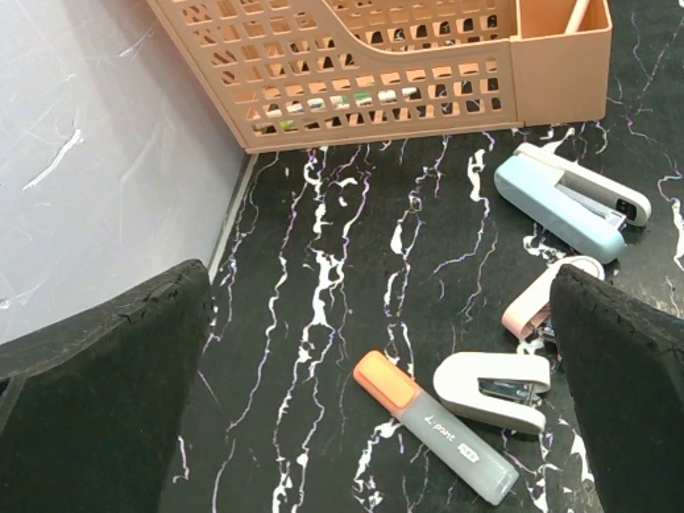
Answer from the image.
**i wonder if the stapler at (489, 384) is wider than 2 centimeters
Yes or no?**
yes

**For this image, determine the depth of the orange-capped highlighter. Answer in centimetres. Roughly is fine.**
32 centimeters

**What is the true length of the stapler at (489, 384), not its size in pixels, in centimetres? Roughly is fine.**
6 centimeters

**What's the depth to the stapler at (489, 384), in centimetres? Roughly is fine.**
33 centimeters

